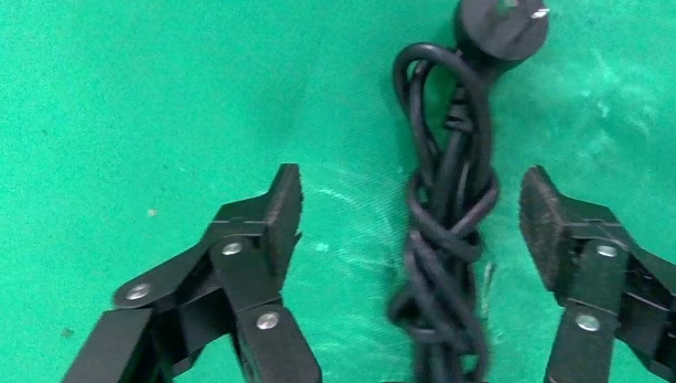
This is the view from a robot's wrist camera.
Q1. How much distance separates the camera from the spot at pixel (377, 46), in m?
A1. 0.201 metres

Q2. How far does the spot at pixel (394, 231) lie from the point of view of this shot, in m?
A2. 0.210 metres

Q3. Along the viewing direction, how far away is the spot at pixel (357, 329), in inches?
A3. 8.6 inches

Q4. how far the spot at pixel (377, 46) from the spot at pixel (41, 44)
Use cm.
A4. 14.7 centimetres

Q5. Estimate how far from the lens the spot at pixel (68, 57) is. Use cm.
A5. 21.8 centimetres

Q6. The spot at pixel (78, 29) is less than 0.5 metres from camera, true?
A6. yes

